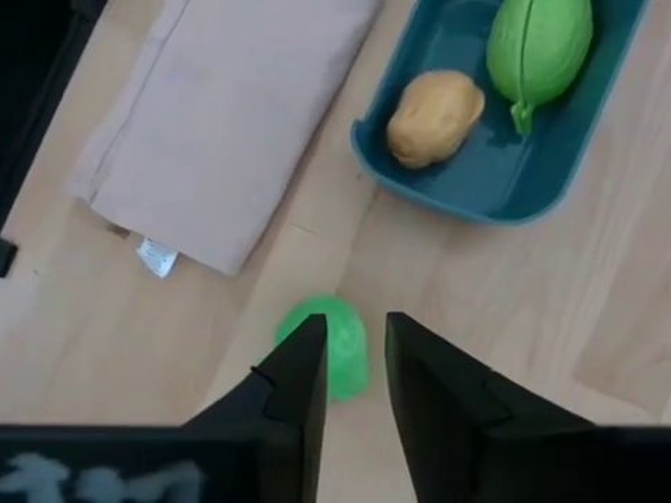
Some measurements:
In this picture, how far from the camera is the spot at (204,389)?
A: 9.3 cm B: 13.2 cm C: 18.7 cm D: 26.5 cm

D: 26.5 cm

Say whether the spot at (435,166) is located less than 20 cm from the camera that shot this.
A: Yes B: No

B: No

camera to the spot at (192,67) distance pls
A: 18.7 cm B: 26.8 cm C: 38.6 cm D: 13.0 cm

B: 26.8 cm

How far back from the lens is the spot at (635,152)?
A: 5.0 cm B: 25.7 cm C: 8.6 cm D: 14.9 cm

B: 25.7 cm

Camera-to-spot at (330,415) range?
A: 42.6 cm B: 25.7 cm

B: 25.7 cm

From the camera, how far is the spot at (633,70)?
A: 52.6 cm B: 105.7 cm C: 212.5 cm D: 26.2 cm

D: 26.2 cm

